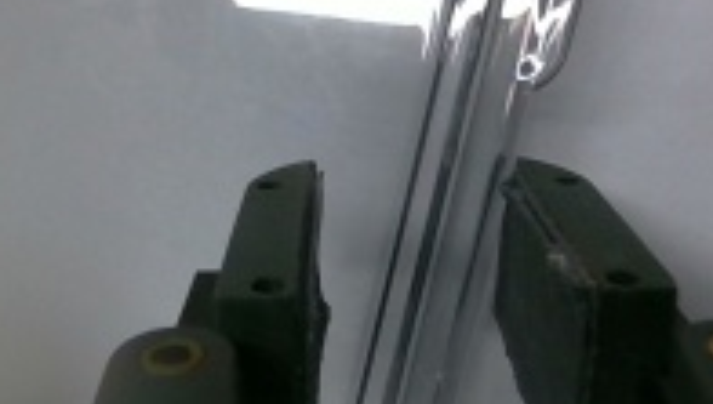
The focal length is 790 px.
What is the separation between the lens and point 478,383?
0.097 meters

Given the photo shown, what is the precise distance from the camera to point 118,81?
137mm

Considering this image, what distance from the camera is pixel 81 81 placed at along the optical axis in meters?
0.142

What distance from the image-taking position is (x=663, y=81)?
102mm

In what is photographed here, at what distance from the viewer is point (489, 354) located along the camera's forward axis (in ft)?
0.316

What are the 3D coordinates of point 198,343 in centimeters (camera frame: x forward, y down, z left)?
(7.1, 1.3, 1.4)

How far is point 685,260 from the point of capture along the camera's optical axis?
93 mm

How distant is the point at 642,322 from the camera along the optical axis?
69mm

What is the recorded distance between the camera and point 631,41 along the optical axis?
10.4cm

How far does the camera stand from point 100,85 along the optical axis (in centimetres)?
13.9
